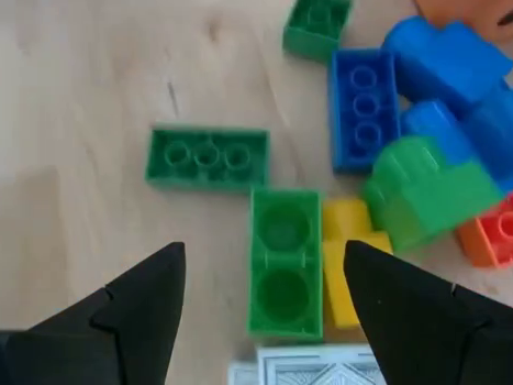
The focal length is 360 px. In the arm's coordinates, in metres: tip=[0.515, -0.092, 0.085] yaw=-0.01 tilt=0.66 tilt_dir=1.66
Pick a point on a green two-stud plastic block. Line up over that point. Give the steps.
Green two-stud plastic block: at (285, 261)
Where the gripper would land: (261, 267)
Offset right in the picture: about 0.010 m
Offset up in the picture: about 0.003 m
Picture right, in the arm's axes = (cos(yaw), sin(yaw)) = (cos(-0.01), sin(-0.01)) = (1.000, -0.010)
Picture up, in the arm's axes = (-sin(yaw), cos(yaw)) = (0.010, 1.000)
Move = offset right * picture right + offset up * picture up = 0.010 * (1.000, -0.010) + 0.003 * (0.010, 1.000) = (0.010, 0.003) m
New position = tip + move = (0.515, -0.092) + (0.010, 0.003) = (0.525, -0.089) m
Distance to move = sqrt(0.010^2 + 0.003^2) = 0.010 m
Lined up before the move (within 0.02 m)? 0.010 < 0.02, so yes
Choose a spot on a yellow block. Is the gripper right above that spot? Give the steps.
Yellow block: at (347, 223)
Where the gripper would land: (261, 267)
Offset right in the picture: about 0.040 m
Offset up in the picture: about 0.019 m
Picture right, in the arm's axes = (cos(yaw), sin(yaw)) = (cos(-0.01), sin(-0.01)) = (1.000, -0.010)
Picture up, in the arm's axes = (-sin(yaw), cos(yaw)) = (0.010, 1.000)
Move = offset right * picture right + offset up * picture up = 0.040 * (1.000, -0.010) + 0.019 * (0.010, 1.000) = (0.040, 0.019) m
New position = tip + move = (0.515, -0.092) + (0.040, 0.019) = (0.555, -0.073) m
Distance to move = sqrt(0.040^2 + 0.019^2) = 0.044 m
Lined up (within 0.02 m)? 0.044 >= 0.02, so no
